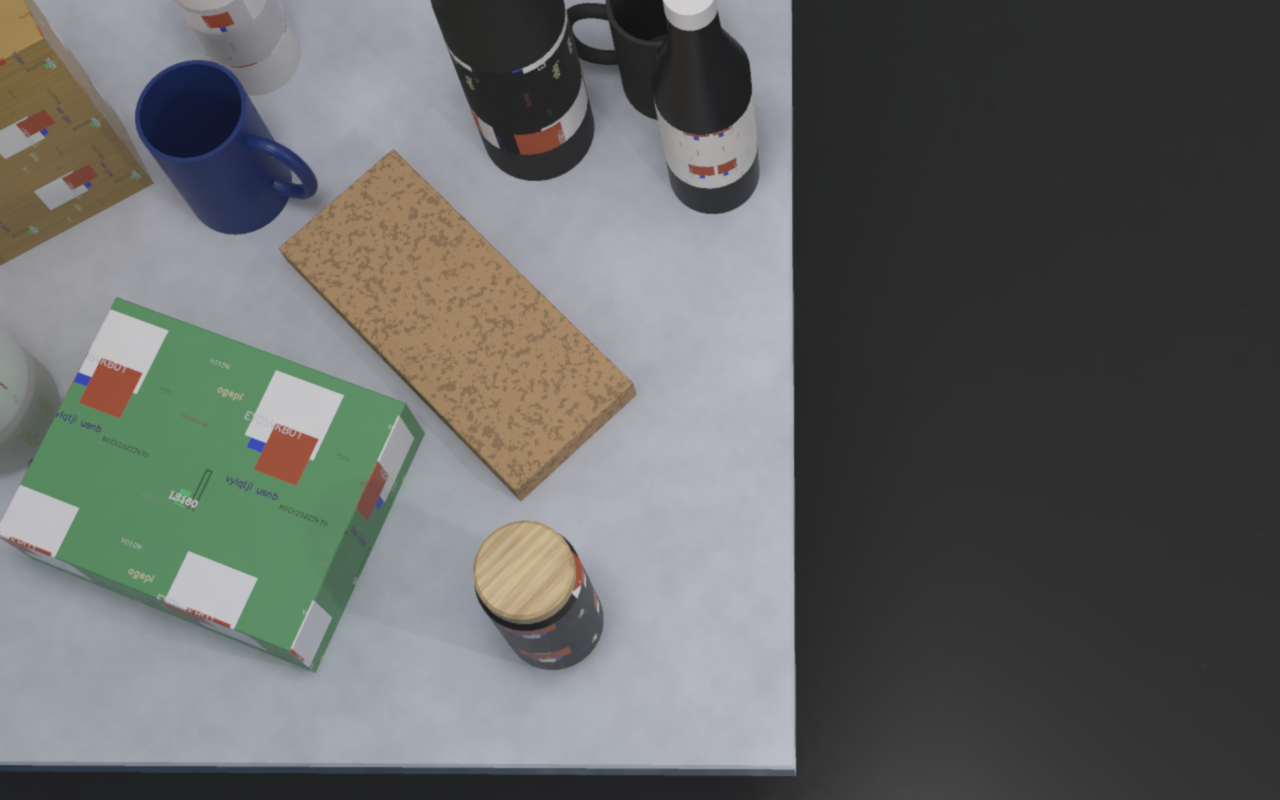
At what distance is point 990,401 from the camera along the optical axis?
6.366ft

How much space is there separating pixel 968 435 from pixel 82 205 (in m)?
0.924

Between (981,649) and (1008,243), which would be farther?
(1008,243)

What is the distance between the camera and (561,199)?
1.329 metres

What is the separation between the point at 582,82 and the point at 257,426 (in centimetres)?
30.0

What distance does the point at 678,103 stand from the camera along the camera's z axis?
1.181 m

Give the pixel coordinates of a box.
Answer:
[214, 482]

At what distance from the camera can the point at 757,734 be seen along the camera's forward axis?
3.936 ft

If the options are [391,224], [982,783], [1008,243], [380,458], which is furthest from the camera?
[1008,243]

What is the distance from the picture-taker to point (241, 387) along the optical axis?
4.065 feet

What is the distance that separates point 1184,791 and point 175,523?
1010mm

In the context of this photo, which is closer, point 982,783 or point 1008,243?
point 982,783

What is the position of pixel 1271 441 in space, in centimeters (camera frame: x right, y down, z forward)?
(60.0, 3.9, 190.1)

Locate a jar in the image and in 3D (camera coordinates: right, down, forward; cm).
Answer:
(538, 595), at (-5.6, 10.8, 110.3)

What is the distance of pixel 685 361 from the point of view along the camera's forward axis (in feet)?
4.208

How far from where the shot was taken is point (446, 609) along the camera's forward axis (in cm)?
124.4

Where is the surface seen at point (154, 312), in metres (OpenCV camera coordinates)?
(-0.306, -0.055, 1.262)

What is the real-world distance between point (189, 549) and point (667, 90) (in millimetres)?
398

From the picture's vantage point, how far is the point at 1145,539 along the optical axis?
188.1 centimetres
